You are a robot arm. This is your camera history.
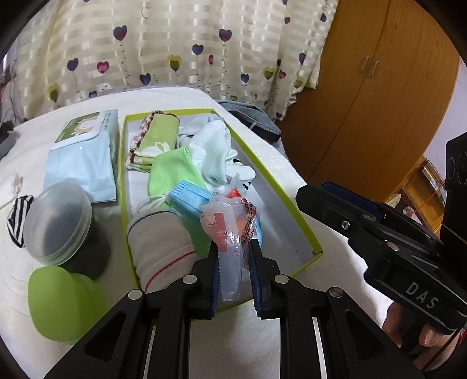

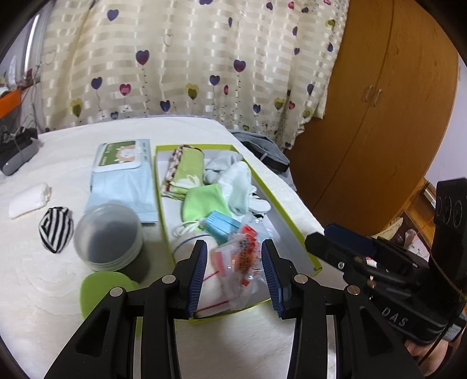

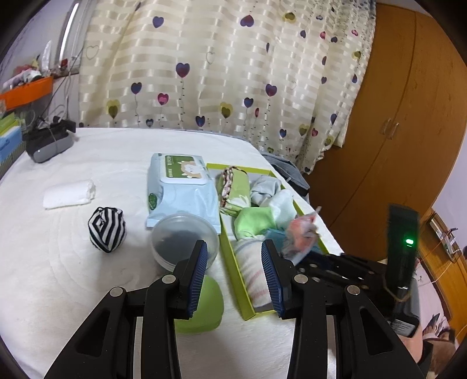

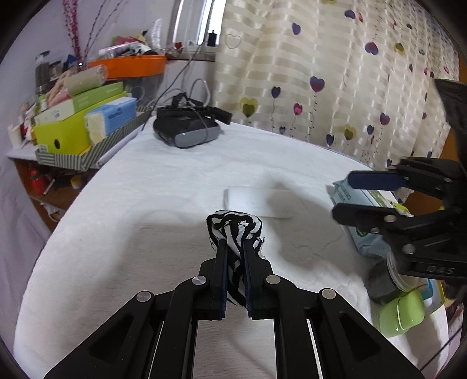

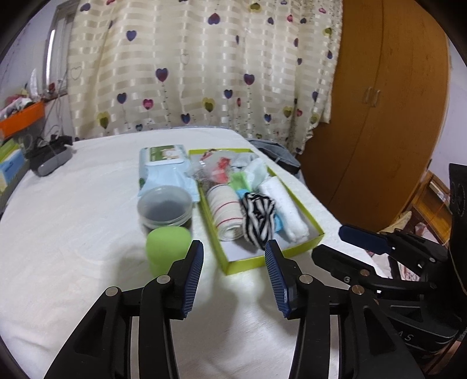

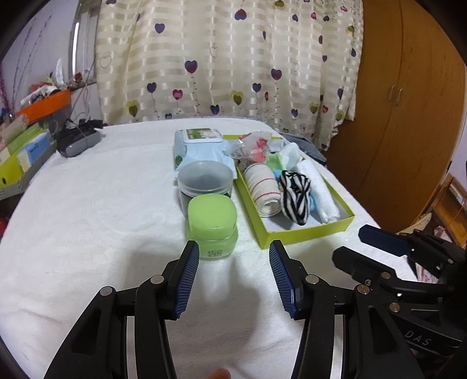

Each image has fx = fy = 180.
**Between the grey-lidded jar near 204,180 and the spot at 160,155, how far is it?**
roughly 208 mm

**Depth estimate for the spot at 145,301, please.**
roughly 60 mm

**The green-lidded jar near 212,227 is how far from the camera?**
roughly 159 mm

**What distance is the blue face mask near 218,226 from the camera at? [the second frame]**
roughly 184 mm

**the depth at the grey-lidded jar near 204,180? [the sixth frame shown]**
roughly 210 mm

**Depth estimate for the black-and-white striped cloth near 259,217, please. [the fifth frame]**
roughly 207 mm

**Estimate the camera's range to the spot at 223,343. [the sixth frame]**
roughly 123 mm

